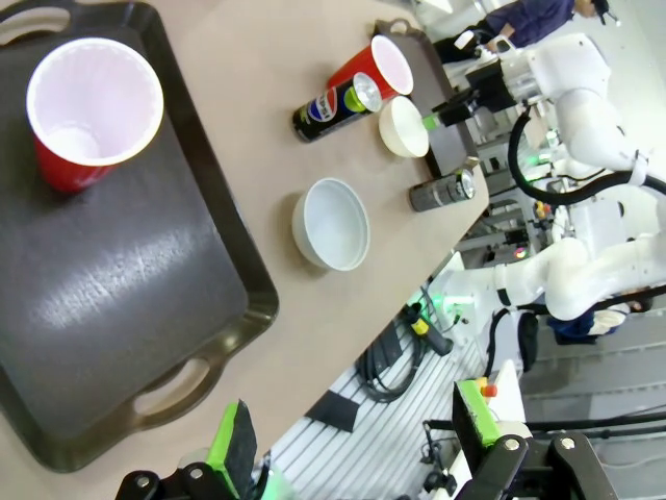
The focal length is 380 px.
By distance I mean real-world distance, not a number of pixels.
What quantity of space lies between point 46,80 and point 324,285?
40.1 centimetres

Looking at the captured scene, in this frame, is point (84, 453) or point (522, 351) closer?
point (84, 453)

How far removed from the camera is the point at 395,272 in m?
0.622

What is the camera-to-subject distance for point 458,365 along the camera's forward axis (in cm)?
103.9

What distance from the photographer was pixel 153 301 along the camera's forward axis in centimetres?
32.9

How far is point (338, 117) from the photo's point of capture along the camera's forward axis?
17.38 inches

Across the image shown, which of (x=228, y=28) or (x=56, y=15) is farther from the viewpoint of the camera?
(x=228, y=28)

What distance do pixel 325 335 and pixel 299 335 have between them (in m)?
0.047

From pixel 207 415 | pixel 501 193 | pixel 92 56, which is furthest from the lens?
pixel 501 193

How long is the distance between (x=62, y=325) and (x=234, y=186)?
24.0cm

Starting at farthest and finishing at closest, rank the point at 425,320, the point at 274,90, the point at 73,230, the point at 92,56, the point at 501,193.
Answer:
the point at 501,193 → the point at 425,320 → the point at 274,90 → the point at 73,230 → the point at 92,56

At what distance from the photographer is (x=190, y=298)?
1.187 ft

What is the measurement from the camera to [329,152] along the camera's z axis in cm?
54.1

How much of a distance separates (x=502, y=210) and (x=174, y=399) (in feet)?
7.543

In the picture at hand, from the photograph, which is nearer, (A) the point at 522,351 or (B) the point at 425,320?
(B) the point at 425,320

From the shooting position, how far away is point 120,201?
0.311 m

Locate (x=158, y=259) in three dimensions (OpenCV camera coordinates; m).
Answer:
(-0.159, 0.002, 0.338)

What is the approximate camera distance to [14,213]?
228 millimetres

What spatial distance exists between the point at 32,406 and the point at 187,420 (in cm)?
16.0

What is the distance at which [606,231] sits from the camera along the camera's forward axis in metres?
1.644

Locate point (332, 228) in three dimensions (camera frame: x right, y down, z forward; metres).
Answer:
(0.010, -0.039, 0.495)

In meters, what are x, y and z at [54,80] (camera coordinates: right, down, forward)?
(-0.187, -0.122, 0.192)

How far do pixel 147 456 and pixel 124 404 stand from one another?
0.058 meters
